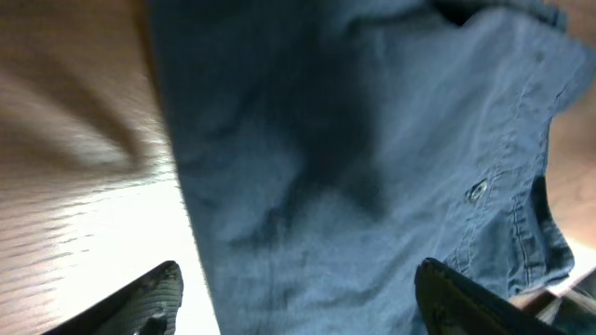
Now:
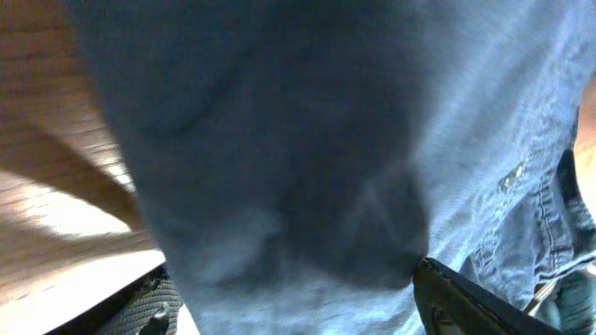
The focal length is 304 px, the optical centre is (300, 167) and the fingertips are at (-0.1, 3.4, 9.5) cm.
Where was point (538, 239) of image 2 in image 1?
[513, 254]
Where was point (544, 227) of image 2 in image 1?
[518, 243]
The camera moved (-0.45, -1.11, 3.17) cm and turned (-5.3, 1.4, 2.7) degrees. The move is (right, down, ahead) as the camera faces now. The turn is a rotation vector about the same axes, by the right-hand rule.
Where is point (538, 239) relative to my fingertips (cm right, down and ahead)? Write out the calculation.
In image 1: (513, 254)
Lens distortion: small
Without the rotation = (513, 254) rotated by (5.3, -1.4, -2.7) degrees = (501, 214)
Disparity in x = 501 - 538 = -37 px
Pixels from centre = 501 - 300 = 201 px
Depth = (focal length × move right - pixels from centre × move ahead) / disparity = (304 × (-0.45) - 201 × 3.17) / (-37) = (-136.8 - 637.17) / (-37) = -773.97 / (-37) = 20.9 cm
Right of the camera ≈ 16.6 cm
Down from the camera ≈ 5.0 cm
Offset = (right, down, depth) - fingertips = (16.6, 5.0, 20.9) - (-0.1, 3.4, 9.5) = (16.7, 1.6, 11.4) cm
Between the fingers? no
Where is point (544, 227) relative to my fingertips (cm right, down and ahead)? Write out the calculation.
In image 1: (518, 243)
Lens distortion: small
Without the rotation = (518, 243) rotated by (5.3, -1.4, -2.7) degrees = (506, 203)
Disparity in x = 506 - 544 = -38 px
Pixels from centre = 506 - 300 = 206 px
Depth = (focal length × move right - pixels from centre × move ahead) / disparity = (304 × (-0.45) - 206 × 3.17) / (-38) = (-136.8 - 653.02) / (-38) = -789.82 / (-38) = 20.8 cm
Right of the camera ≈ 16.9 cm
Down from the camera ≈ 4.1 cm
Offset = (right, down, depth) - fingertips = (16.9, 4.1, 20.8) - (-0.1, 3.4, 9.5) = (17.0, 0.7, 11.3) cm
Between the fingers? no
